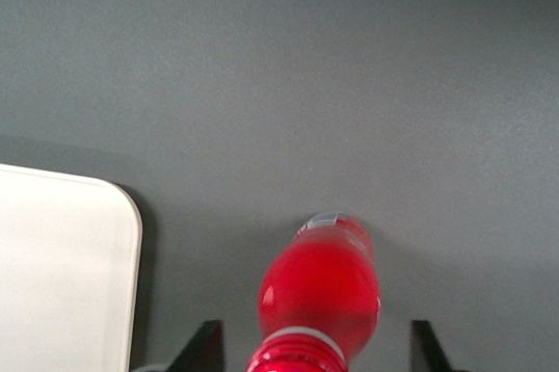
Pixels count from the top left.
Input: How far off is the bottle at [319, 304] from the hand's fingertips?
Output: ~0.8 inches
